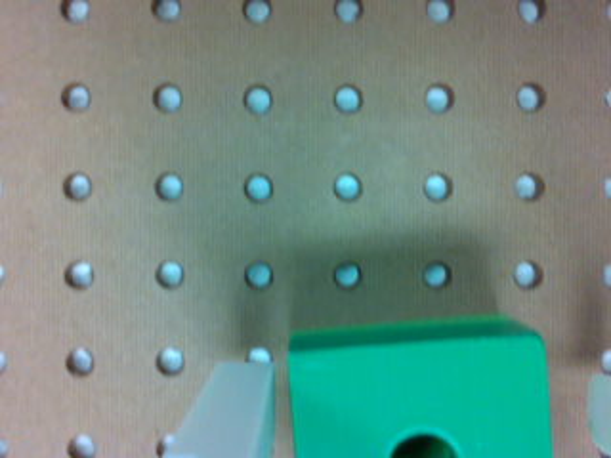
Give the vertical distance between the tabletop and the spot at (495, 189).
0.0 centimeters
